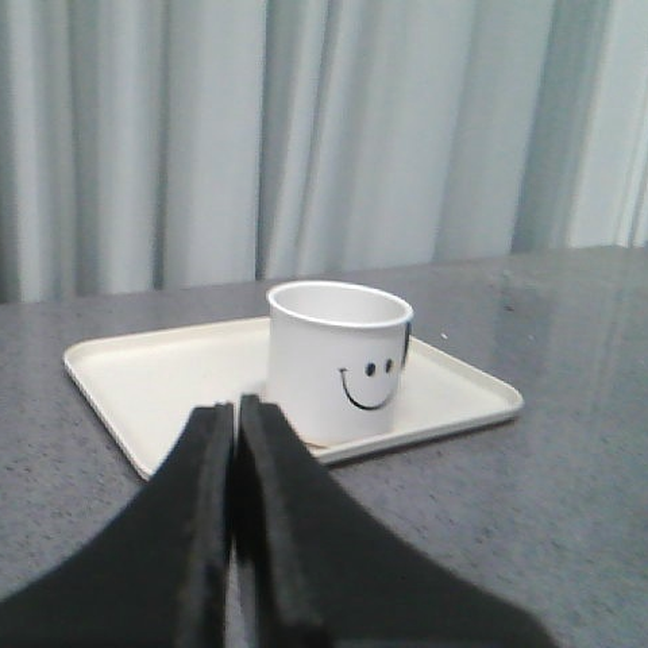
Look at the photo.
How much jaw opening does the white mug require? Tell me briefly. About 85 millimeters.
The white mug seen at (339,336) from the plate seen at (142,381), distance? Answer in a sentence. It comes to 178 millimeters.
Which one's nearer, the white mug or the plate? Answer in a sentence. That's the white mug.
